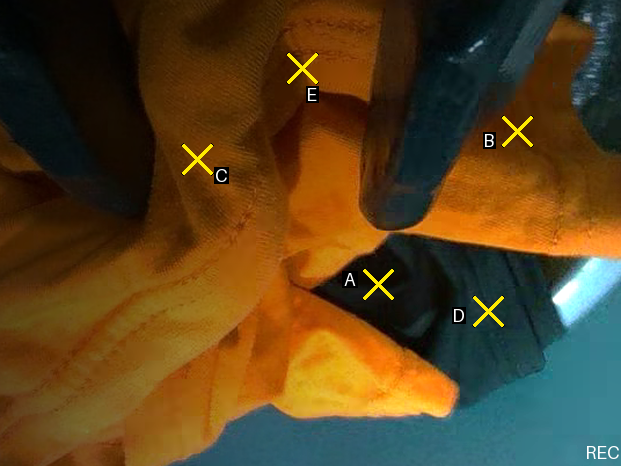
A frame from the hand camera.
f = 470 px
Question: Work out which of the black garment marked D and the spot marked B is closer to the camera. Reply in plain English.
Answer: The closer one is the spot marked B.

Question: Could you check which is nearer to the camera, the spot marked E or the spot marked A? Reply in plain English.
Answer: It's the spot marked E.

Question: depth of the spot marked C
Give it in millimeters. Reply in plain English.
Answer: Around 77 mm.

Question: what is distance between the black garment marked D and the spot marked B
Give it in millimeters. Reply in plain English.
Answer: Estimated: 89 mm.

